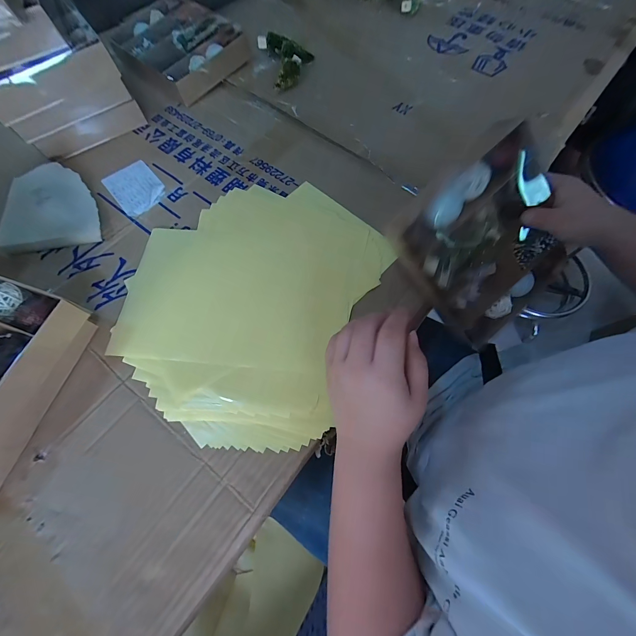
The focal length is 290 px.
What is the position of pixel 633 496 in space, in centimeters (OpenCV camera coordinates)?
(16.1, 9.1, 14.9)

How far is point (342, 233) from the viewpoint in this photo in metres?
0.415

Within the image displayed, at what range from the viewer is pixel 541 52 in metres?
0.567

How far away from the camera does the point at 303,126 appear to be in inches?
19.34

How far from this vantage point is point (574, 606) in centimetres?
13.5

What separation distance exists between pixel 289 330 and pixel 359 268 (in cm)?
12.6

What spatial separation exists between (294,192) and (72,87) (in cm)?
34.5

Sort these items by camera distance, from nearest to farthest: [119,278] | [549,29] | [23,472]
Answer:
[23,472]
[119,278]
[549,29]

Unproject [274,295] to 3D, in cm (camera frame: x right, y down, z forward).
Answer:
(-6.0, -3.1, 39.9)

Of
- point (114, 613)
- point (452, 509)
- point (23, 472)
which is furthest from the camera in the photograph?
point (23, 472)

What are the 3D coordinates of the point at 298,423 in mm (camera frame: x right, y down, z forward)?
(-20, 113, 313)

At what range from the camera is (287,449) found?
1.007ft

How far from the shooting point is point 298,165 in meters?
0.482

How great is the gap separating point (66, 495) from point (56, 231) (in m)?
0.325

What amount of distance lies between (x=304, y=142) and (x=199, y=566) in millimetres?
561

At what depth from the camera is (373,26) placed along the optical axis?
24.80 inches

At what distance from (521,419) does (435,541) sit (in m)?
0.115

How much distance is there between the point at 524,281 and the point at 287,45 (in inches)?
22.51

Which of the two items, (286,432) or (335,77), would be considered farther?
(335,77)

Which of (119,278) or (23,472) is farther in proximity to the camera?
(119,278)

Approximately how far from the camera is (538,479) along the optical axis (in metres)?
0.189

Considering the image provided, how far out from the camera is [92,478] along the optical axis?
0.960 ft
